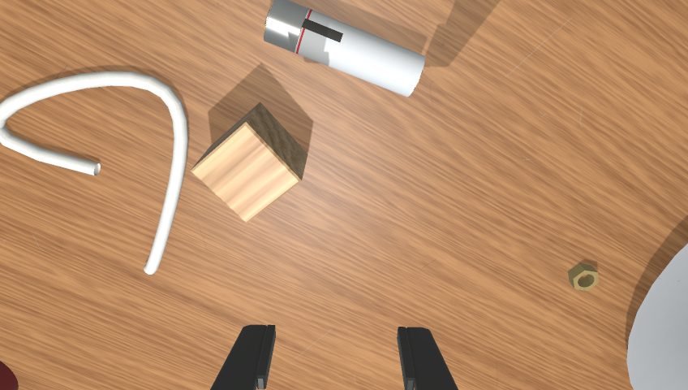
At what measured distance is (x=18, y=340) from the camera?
26.9cm

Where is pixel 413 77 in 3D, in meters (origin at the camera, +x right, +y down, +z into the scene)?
(0.028, -0.048, 0.178)

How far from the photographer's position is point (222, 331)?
264 millimetres

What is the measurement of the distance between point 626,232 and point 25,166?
0.310m

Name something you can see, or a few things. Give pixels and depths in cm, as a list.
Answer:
- battery (343, 47): 17.3 cm
- block (252, 164): 18.0 cm
- nut (585, 281): 24.2 cm

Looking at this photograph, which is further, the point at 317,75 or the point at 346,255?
the point at 346,255

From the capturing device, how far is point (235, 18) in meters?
0.186

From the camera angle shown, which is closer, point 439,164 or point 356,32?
point 356,32

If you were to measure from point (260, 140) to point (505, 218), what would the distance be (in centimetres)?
13.4

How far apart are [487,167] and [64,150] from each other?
20.7 centimetres

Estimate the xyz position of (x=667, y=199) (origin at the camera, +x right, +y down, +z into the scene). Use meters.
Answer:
(0.164, 0.002, 0.222)

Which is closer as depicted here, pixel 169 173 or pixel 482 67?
pixel 482 67

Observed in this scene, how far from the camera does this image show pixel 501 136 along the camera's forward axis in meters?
0.208

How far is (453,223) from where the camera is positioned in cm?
22.9

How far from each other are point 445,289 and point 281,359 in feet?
0.367

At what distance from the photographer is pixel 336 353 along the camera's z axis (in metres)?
0.271

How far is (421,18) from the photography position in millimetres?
185

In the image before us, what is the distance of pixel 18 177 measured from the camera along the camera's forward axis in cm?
22.0
